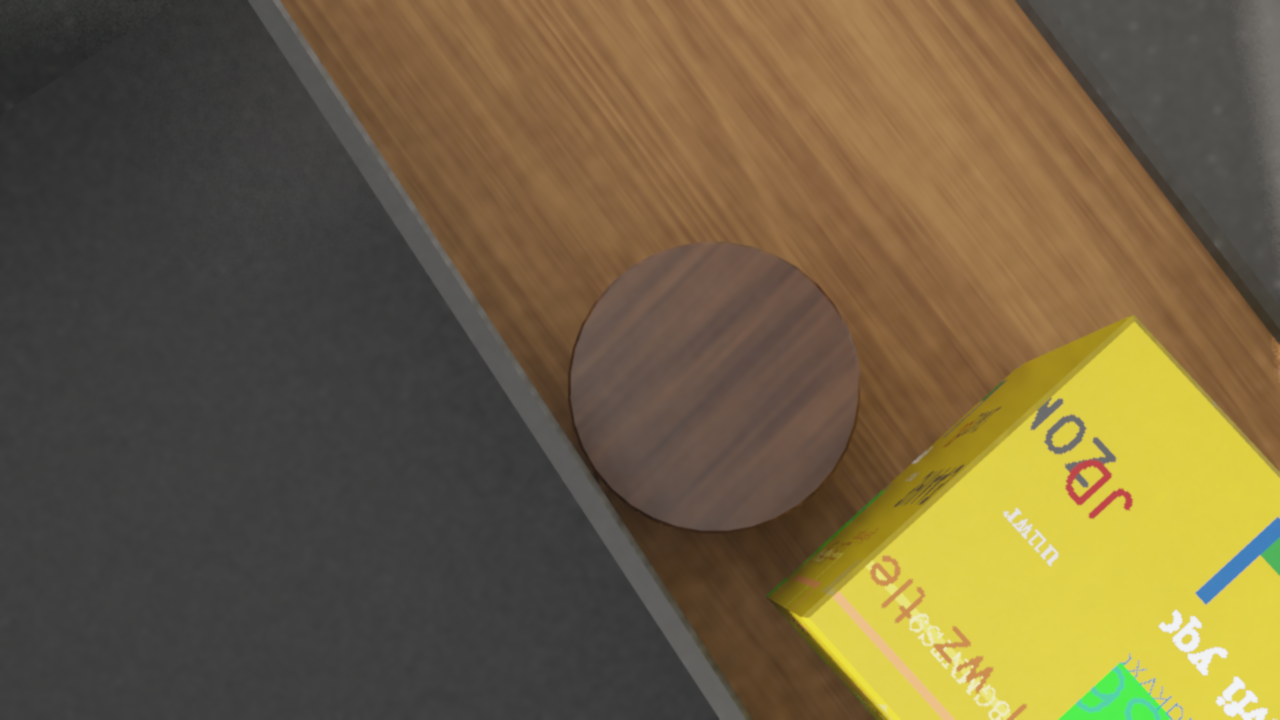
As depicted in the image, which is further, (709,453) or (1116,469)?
(709,453)

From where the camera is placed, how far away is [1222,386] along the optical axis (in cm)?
38.1

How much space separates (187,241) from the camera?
1.252ft

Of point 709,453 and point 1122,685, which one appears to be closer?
point 1122,685

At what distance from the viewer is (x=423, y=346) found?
38.0cm

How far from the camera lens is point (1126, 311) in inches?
15.05

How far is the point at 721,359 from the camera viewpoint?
1.150 ft

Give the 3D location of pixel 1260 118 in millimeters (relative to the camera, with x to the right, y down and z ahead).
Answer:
(113, -44, 375)

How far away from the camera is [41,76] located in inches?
14.91

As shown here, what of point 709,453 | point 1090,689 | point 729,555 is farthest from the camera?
point 729,555

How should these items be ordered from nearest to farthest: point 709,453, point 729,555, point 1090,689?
point 1090,689 < point 709,453 < point 729,555

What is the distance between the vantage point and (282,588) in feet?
1.234

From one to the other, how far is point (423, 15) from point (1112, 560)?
6.86 inches

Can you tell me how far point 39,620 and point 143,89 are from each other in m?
0.100

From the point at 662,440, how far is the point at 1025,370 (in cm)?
6.5

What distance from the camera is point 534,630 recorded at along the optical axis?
1.231 feet

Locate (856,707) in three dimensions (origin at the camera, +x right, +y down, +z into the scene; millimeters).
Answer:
(40, 64, 377)

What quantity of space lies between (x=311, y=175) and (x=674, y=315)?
0.258 ft

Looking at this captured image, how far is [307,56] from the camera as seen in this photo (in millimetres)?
306

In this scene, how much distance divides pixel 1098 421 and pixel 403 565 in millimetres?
142

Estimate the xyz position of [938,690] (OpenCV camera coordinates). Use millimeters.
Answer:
(41, 46, 285)

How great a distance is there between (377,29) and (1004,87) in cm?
11.9
